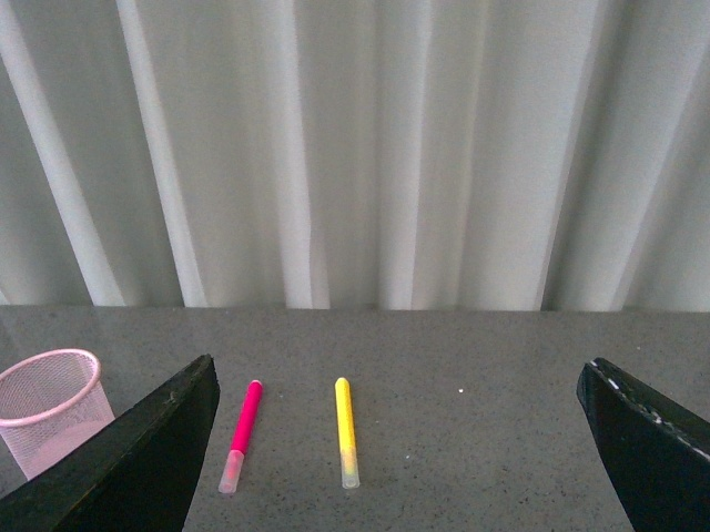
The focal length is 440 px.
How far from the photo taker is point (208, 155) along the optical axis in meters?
0.557

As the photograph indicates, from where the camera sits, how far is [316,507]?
377 millimetres

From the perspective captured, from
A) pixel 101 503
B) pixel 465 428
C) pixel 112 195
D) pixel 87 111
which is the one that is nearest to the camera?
pixel 101 503

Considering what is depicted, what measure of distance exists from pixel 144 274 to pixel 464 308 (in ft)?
1.621

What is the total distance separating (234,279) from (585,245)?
0.506 m

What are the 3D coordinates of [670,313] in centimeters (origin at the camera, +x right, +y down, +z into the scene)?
(45.7, 6.1, 63.4)

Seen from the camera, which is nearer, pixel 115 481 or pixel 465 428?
pixel 115 481

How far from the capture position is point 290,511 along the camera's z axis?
373mm

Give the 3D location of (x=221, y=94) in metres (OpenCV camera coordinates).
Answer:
(-0.163, -0.215, 0.533)

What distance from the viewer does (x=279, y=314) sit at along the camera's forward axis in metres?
0.641

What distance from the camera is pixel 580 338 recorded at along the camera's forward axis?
0.583 m

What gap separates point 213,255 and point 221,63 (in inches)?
9.88

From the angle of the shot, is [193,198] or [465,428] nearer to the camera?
[465,428]

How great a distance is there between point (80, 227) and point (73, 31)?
238 mm

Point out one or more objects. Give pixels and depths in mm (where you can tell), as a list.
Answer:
- pink pen [242,435]: 435 mm
- cup [47,408]

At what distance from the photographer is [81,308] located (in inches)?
25.76

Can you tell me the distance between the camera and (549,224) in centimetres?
56.9

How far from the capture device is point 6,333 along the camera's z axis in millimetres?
606
